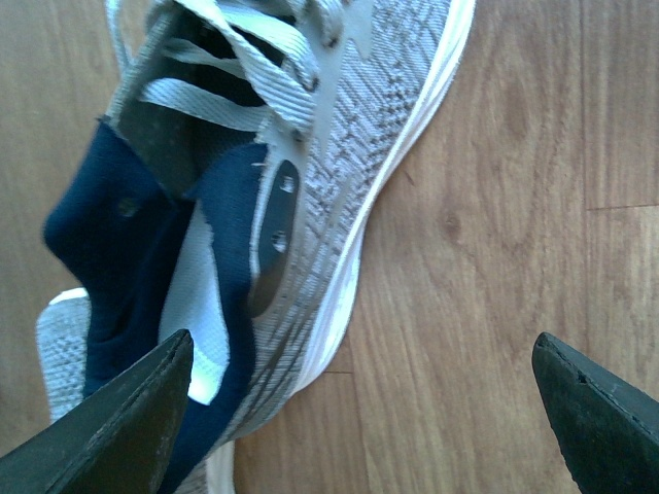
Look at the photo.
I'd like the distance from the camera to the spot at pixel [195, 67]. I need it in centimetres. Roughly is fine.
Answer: Roughly 12 centimetres.
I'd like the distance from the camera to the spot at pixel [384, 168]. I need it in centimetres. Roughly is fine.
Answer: Roughly 15 centimetres.
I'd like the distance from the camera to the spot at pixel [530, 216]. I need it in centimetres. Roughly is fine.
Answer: Roughly 17 centimetres.
